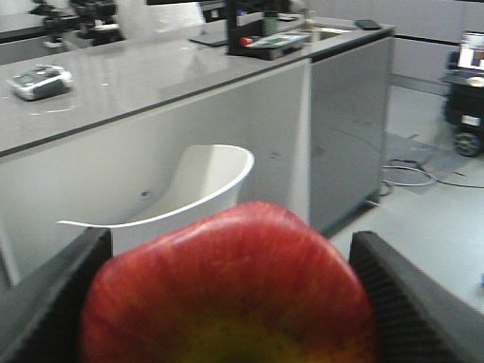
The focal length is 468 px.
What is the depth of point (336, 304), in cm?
9.4
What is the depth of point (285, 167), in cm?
200.1
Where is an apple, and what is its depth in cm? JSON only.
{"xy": [230, 297], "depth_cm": 9.2}
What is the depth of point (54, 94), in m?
1.40
